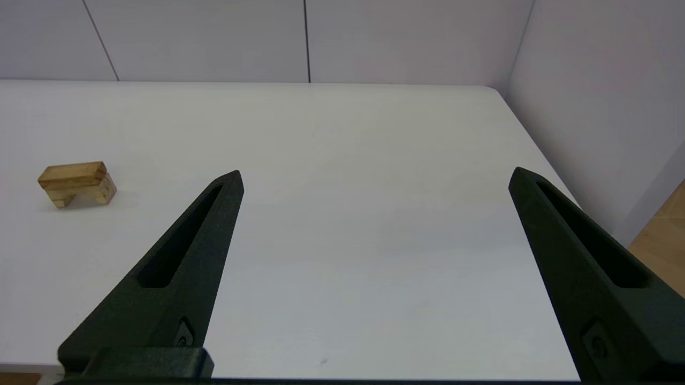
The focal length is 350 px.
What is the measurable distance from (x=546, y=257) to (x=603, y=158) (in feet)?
1.593

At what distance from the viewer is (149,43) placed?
0.659 meters

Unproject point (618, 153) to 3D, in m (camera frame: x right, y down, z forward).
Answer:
(0.399, -0.067, 0.425)

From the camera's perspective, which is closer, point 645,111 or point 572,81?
point 645,111

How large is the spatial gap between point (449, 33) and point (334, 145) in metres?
0.331

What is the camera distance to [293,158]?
52.2cm

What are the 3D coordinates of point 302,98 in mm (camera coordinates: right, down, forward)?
(-19, -203, 657)

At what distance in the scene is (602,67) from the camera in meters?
0.446

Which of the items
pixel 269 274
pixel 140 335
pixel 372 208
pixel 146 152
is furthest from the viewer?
pixel 146 152

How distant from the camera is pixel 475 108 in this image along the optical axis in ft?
2.081

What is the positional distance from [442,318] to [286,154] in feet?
1.048

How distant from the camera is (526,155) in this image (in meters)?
0.530

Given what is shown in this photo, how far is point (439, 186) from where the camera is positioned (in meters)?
0.476

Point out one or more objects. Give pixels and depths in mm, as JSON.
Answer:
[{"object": "arched block", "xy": [80, 194], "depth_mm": 470}]

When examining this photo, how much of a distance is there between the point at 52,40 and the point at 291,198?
63.3 cm

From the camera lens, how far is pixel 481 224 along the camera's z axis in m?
0.426

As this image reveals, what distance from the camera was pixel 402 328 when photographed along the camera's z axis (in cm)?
33.0
